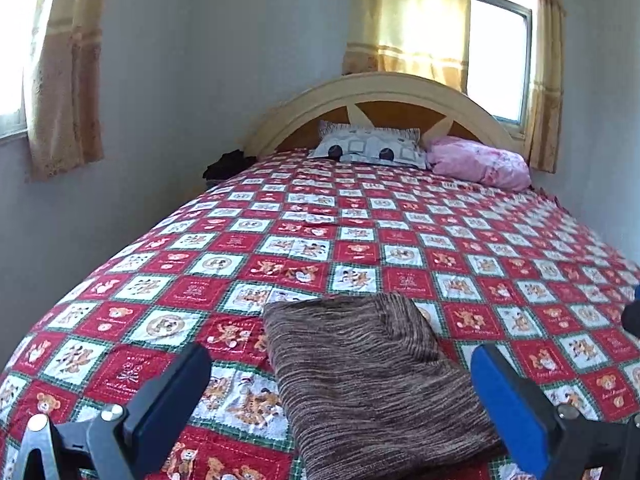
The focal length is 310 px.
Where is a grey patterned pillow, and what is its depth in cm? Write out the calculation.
Pixel: (369, 148)
Opposite edges: (320, 140), (423, 149)
Span in pixels = sqrt((423 - 320)^2 + (149 - 140)^2) = 103 px
Actual span: about 58.1 cm
Distance = focal length * actual span / span in pixels = 310 * 58.1 / 103 = 174.9 cm
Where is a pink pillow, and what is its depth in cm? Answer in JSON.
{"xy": [481, 163], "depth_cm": 149.0}
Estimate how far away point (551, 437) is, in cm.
5.6
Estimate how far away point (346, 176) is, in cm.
133.0
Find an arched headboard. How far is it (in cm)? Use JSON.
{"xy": [379, 97], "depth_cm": 174.0}
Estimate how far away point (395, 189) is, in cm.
114.7
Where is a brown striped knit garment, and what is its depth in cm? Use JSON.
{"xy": [374, 388], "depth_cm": 28.4}
